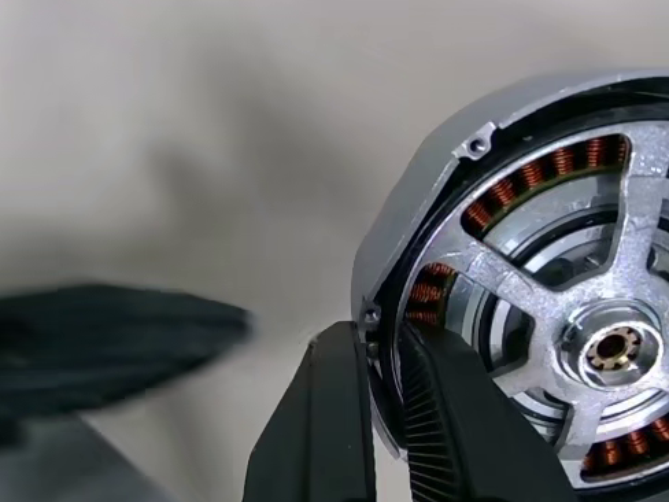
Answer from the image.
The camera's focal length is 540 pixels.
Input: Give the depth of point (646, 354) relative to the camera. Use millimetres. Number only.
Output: 90
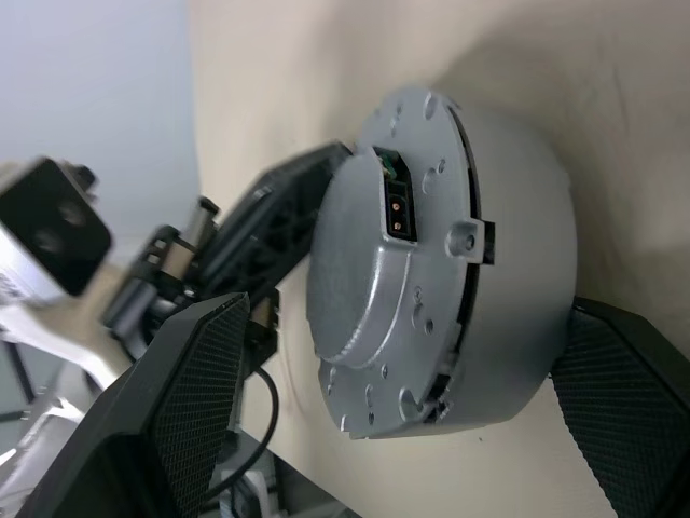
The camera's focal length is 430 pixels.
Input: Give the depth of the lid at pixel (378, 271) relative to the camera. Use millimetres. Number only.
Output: 86
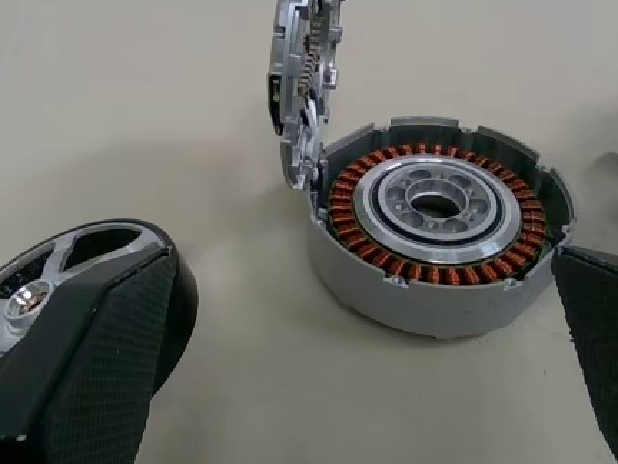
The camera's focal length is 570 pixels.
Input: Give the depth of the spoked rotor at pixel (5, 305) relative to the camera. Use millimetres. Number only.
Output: 174
